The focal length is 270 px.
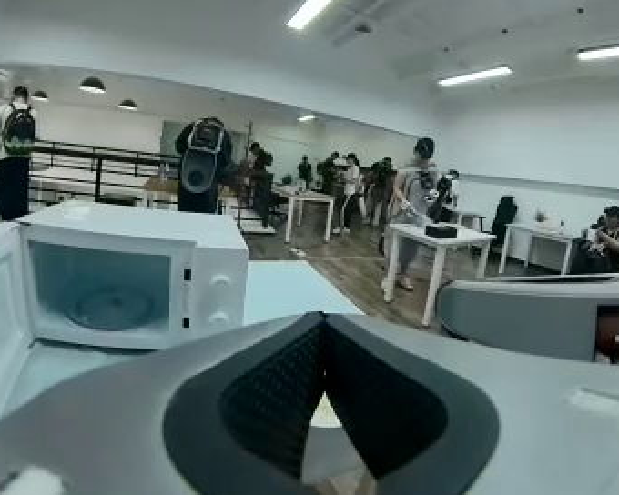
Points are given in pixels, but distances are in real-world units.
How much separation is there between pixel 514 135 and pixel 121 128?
22.808 feet

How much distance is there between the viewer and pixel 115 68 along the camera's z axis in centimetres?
266.8

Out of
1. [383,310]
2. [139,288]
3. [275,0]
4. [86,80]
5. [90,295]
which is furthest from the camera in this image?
[86,80]

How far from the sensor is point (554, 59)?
97.93 inches

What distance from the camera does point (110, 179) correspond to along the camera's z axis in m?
3.433

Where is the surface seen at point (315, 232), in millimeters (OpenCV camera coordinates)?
(110, -267, 4835)

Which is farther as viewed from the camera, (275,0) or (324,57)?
(324,57)

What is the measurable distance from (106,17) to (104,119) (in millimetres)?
1952

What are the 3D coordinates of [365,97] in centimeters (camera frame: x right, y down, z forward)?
(96.5, -258.0, 418.1)

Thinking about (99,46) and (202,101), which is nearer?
(99,46)

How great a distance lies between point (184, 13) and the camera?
267.4cm

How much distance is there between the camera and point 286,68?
3.532 m

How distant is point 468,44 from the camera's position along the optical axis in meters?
2.901

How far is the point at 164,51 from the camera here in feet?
9.262

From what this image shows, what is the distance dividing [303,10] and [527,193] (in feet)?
14.356

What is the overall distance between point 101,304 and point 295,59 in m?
4.223

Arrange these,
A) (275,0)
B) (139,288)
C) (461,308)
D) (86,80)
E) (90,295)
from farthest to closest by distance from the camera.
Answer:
(86,80), (275,0), (139,288), (90,295), (461,308)

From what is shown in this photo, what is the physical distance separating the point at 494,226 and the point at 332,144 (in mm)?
3388

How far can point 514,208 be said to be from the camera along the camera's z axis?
3842mm

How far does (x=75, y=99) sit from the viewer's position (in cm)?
349.6

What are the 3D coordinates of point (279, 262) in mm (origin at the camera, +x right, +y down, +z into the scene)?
(-128, 68, 1186)

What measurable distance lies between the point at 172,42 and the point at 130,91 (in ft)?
5.382

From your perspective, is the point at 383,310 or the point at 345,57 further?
the point at 345,57
